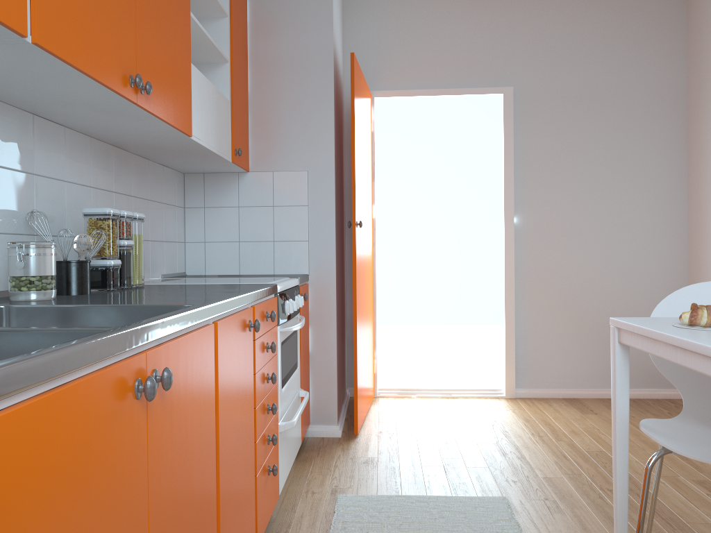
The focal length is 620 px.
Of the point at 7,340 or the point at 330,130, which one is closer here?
the point at 7,340

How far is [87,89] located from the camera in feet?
5.32

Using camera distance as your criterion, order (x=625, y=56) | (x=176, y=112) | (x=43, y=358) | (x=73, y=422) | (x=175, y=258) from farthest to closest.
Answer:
(x=625, y=56) → (x=175, y=258) → (x=176, y=112) → (x=73, y=422) → (x=43, y=358)

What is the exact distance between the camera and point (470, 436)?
325 cm

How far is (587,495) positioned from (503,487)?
0.32 m

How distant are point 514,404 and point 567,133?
5.91ft

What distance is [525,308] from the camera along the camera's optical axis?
4.09 m

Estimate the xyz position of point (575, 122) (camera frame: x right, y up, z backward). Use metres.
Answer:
(1.57, 0.90, -4.05)

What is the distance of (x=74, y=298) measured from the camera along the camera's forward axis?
5.36ft

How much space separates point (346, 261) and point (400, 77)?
129 centimetres

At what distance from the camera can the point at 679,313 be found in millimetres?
2055

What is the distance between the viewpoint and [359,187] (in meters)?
3.39

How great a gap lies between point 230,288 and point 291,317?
55 cm

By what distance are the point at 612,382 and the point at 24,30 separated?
5.89 ft

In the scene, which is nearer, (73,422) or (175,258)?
(73,422)

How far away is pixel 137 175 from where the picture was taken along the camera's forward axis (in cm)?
269

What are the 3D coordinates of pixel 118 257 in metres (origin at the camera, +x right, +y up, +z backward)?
(-0.71, 0.01, -1.99)

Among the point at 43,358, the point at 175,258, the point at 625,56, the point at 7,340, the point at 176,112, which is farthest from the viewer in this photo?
the point at 625,56

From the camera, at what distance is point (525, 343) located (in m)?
4.09

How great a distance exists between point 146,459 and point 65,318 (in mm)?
546

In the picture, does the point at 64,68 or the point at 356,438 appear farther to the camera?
the point at 356,438

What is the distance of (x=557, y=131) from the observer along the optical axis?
4061 millimetres

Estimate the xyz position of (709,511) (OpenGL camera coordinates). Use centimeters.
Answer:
(138, -94, -228)
